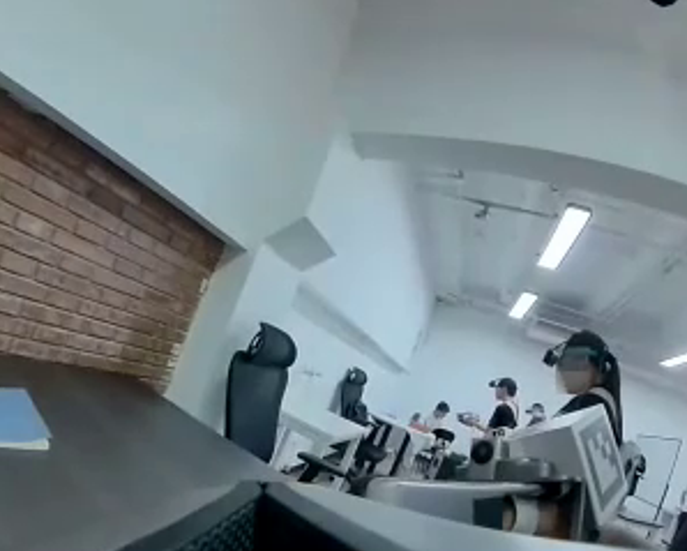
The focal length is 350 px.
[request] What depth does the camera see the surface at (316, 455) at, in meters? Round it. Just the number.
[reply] 1.66
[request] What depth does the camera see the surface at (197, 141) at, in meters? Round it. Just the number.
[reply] 1.07
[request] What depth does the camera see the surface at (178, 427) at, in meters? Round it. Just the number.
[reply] 0.86
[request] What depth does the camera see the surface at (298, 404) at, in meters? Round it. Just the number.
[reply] 2.11
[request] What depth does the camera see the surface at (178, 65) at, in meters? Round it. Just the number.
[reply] 0.93
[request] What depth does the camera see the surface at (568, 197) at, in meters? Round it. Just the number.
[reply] 2.90
